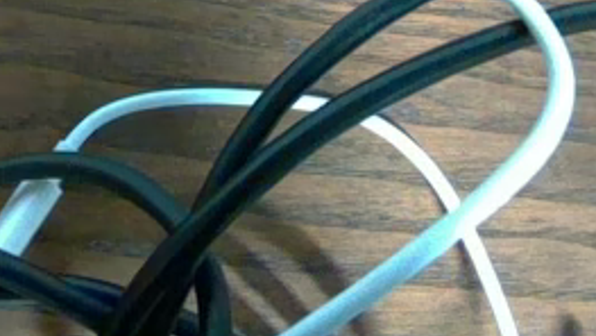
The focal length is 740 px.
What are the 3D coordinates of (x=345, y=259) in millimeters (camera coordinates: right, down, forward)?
(9, 18, 153)

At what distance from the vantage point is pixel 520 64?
0.170 meters

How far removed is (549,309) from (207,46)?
0.305ft

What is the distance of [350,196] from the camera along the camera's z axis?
0.505ft

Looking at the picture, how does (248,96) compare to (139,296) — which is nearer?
(139,296)

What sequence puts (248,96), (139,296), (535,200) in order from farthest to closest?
(535,200)
(248,96)
(139,296)

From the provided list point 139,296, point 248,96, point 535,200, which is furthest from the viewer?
point 535,200

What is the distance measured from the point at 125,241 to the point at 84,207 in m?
0.010

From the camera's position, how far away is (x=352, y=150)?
0.154 meters

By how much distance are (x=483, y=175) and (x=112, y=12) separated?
8.6cm

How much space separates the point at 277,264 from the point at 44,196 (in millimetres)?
48

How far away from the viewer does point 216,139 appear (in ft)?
0.471

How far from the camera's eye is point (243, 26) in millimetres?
147

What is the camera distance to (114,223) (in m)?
0.136

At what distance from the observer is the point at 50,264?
131 millimetres

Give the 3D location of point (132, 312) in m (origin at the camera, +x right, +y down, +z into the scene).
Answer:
(-0.022, 0.019, 0.097)

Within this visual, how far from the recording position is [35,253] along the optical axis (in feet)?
0.426

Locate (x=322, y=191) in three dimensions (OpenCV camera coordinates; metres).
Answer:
(0.004, 0.005, 0.152)

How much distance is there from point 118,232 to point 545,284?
0.306ft

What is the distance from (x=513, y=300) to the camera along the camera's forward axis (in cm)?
16.7
